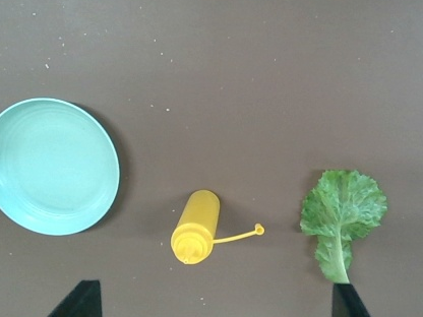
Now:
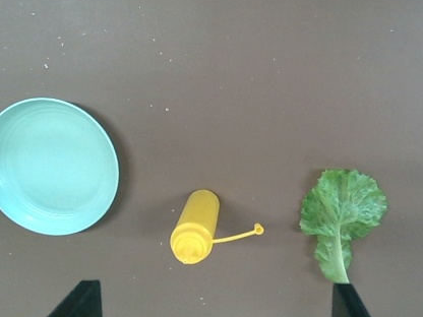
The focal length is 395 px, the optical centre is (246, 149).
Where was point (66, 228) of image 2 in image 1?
[66, 228]
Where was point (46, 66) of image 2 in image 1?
[47, 66]
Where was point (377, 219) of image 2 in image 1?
[378, 220]
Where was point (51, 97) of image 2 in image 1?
[52, 97]
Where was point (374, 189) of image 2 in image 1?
[375, 189]
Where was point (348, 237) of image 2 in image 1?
[348, 237]
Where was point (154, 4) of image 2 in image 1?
[155, 5]
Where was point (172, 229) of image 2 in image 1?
[172, 229]
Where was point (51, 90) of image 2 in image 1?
[52, 91]
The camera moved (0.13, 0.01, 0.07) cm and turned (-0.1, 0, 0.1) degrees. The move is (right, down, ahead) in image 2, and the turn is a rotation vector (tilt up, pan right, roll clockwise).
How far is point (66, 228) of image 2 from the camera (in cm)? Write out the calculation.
In image 1: (66, 228)
Lens distortion: small
Without the rotation = (66, 228) rotated by (0.1, 0, -0.1) degrees = (66, 228)
Shift in x = 66 - 66 = 0 px, too small to triangulate
Depth by eye ≈ 56.9 cm
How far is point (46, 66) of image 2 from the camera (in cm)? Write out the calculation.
In image 1: (47, 66)
Lens distortion: small
Without the rotation = (47, 66) rotated by (0.1, 0, -0.1) degrees = (47, 66)
Shift in x = 47 - 46 = 1 px, too small to triangulate
Depth by eye ≈ 54.8 cm
